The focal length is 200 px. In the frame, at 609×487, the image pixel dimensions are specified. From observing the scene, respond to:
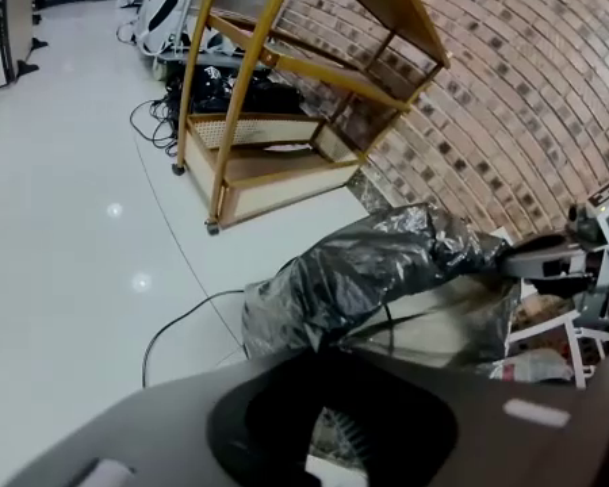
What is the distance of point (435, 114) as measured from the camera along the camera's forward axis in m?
0.610

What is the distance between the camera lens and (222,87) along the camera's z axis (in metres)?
0.763

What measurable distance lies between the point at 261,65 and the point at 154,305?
1.291 metres

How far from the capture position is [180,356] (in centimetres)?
37.2

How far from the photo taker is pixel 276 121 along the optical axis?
70.7 cm

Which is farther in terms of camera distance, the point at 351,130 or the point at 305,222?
the point at 351,130

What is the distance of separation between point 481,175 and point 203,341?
1.003m

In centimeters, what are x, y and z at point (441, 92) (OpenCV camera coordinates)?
(49.2, -56.0, 55.8)

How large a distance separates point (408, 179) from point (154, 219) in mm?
915

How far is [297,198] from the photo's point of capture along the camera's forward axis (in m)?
0.708

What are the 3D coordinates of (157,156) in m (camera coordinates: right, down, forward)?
(-0.498, -0.295, 0.588)

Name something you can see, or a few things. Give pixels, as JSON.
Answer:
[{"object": "wastebasket", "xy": [454, 318]}]

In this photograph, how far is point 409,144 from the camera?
72.5cm

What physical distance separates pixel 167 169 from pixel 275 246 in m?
0.437

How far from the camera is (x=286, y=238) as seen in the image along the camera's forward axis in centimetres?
65.8

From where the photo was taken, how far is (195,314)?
1.412 ft

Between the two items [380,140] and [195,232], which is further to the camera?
[380,140]
